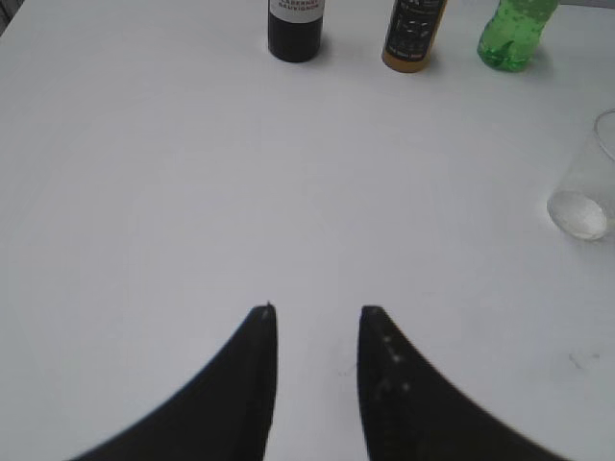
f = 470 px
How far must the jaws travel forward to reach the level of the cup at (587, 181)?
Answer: Around 27.5 centimeters.
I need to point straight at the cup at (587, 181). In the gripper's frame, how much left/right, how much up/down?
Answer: 22.3 centimeters to the right; 3.7 centimeters down.
